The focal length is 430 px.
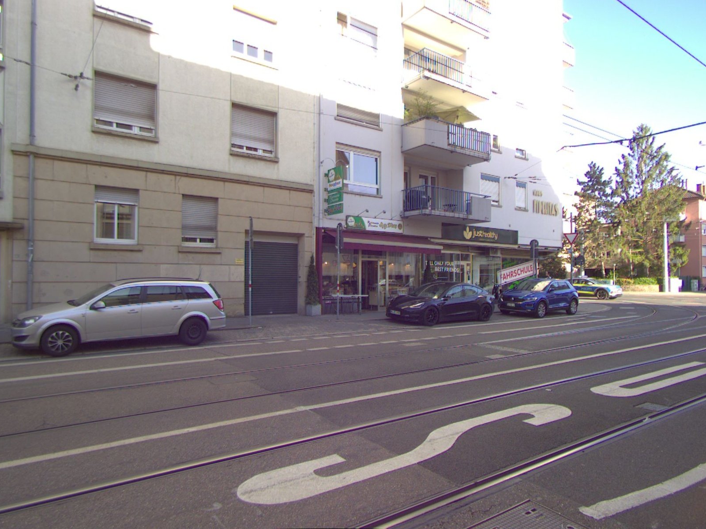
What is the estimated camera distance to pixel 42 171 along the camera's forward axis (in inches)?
453

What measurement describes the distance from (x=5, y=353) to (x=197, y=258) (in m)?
6.32

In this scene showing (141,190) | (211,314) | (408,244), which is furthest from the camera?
(408,244)

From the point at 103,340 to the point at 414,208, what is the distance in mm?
12623

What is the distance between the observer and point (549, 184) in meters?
26.4

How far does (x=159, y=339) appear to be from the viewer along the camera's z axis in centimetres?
1023

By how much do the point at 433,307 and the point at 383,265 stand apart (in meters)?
4.78

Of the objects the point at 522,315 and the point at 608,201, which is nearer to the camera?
the point at 522,315

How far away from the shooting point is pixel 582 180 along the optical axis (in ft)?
201

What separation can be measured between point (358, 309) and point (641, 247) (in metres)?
52.7

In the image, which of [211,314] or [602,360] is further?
[211,314]

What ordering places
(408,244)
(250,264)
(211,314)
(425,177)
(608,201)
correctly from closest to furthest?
(211,314), (250,264), (408,244), (425,177), (608,201)

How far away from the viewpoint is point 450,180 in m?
22.2

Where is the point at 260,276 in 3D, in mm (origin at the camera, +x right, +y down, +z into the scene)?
(-3365, 415, 15671)

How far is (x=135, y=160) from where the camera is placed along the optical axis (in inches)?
503

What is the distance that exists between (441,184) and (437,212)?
447 cm

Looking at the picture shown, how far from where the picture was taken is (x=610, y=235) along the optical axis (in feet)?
185

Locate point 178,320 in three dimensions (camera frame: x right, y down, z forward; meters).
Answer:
(-4.17, 1.30, 10.19)

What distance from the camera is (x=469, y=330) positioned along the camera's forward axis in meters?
12.1

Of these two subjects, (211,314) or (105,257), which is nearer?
(211,314)

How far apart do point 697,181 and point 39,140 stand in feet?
280

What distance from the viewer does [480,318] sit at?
1649 cm

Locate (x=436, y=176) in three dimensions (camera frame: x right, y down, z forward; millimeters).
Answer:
(4203, -4289, 22341)
